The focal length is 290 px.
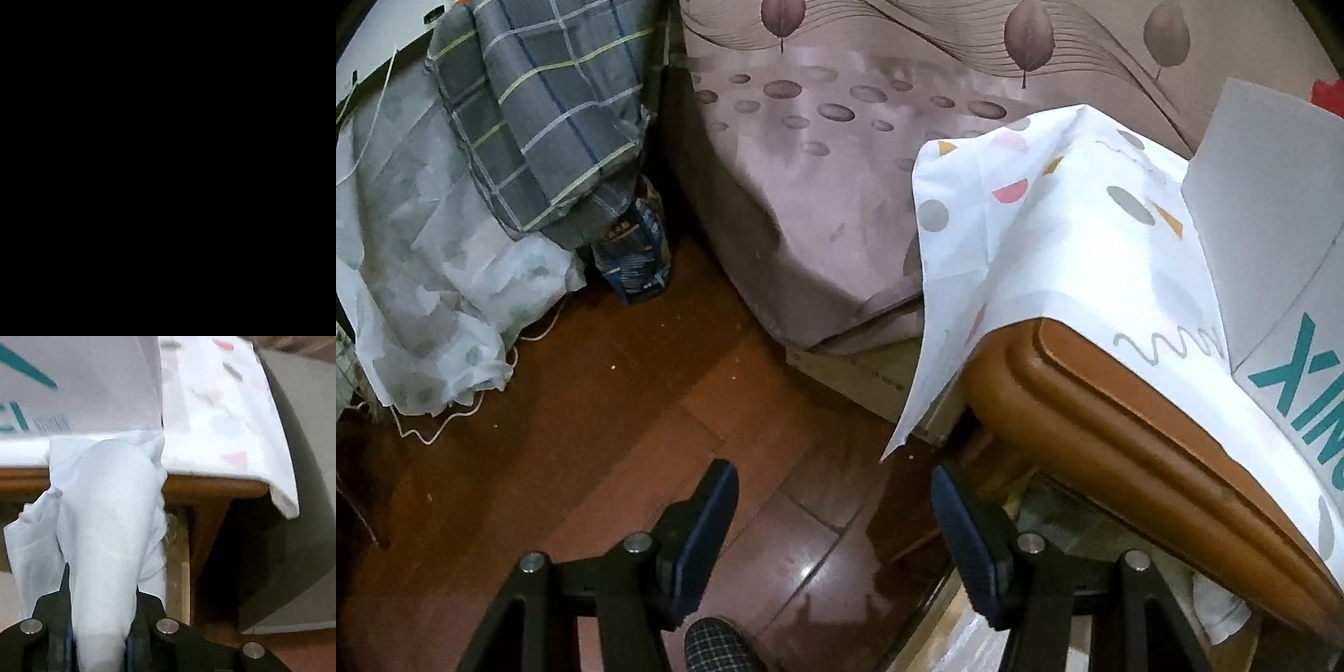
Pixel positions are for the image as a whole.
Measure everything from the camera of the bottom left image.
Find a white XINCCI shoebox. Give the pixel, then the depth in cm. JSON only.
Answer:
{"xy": [26, 388], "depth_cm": 20.1}

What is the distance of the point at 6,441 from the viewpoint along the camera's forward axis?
24.4 centimetres

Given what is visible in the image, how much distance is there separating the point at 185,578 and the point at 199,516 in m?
0.076

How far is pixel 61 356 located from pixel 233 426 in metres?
0.165

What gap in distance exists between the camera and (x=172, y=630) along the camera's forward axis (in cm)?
8.0

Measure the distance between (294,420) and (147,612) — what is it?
33.1 cm

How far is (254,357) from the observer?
0.402 metres

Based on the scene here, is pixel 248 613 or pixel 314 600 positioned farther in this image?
pixel 248 613

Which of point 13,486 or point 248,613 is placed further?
point 248,613

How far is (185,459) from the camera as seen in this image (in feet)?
0.765

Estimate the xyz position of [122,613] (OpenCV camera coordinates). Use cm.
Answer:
(-1.3, 3.5, 8.5)

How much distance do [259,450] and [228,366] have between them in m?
0.155

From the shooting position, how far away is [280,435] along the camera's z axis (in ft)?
0.999

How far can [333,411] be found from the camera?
35.1cm

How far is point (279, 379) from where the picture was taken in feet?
1.280

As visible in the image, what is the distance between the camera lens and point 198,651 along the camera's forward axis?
0.236ft

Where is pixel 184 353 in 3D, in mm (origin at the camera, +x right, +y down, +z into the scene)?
(31, -203, 351)

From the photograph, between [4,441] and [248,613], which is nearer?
[4,441]
